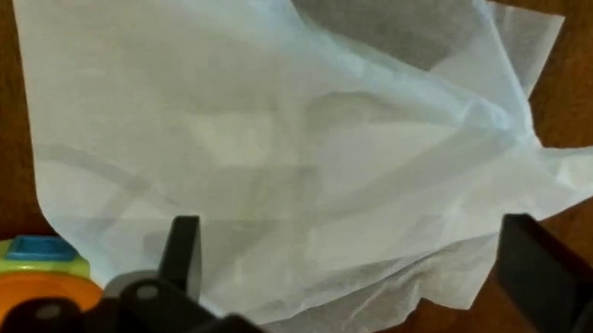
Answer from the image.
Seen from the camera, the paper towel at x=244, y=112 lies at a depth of 19 centimeters.
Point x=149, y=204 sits 21 centimeters from the camera.
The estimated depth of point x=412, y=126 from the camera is 20 centimeters.
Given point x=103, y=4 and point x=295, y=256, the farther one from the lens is point x=295, y=256.
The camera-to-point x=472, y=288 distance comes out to 25 centimeters.
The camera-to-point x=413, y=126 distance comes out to 20 centimeters.
